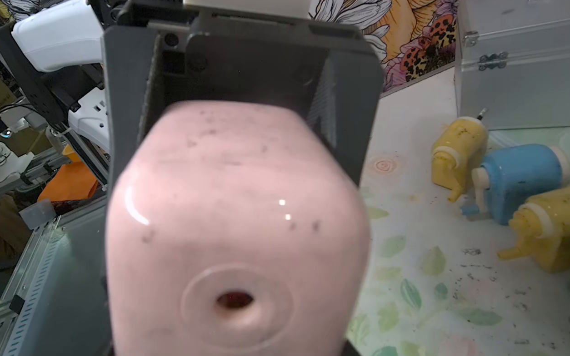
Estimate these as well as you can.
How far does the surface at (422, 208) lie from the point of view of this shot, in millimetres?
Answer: About 508 millimetres
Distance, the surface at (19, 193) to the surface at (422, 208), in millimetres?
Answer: About 1230 millimetres
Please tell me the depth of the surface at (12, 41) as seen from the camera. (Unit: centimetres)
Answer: About 28.2 centimetres
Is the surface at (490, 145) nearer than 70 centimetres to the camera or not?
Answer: Yes
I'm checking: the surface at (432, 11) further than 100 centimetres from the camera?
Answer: No
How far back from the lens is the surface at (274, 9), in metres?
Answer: About 0.116 metres
